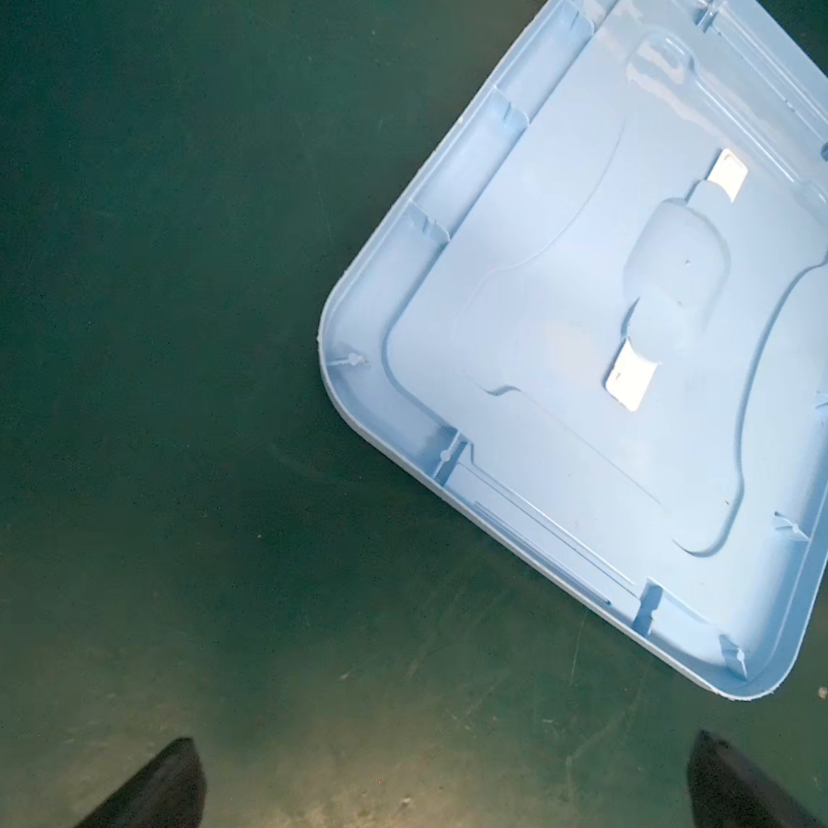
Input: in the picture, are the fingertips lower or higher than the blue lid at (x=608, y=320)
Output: Lower
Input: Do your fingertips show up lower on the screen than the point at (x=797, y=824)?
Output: No
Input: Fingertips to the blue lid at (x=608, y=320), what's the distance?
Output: Roughly 18.8cm
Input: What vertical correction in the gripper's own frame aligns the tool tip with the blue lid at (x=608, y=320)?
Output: Up 4.6cm
